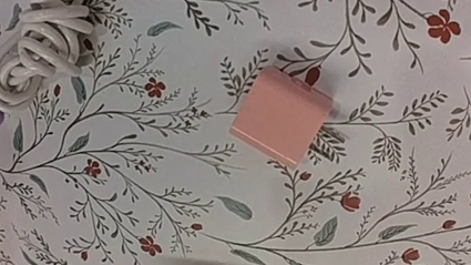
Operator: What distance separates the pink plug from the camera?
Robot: About 19.5 centimetres
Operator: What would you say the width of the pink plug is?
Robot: About 4.1 centimetres
